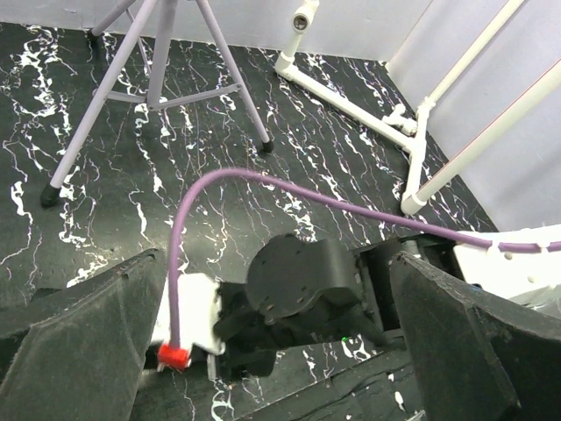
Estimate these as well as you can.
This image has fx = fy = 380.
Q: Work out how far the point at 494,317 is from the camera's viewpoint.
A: The range from the camera to the point at 494,317 is 8.1 centimeters.
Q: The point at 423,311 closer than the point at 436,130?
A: Yes
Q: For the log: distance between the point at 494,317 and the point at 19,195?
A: In the real scene, the point at 494,317 and the point at 19,195 are separated by 55.8 centimeters, point to point.
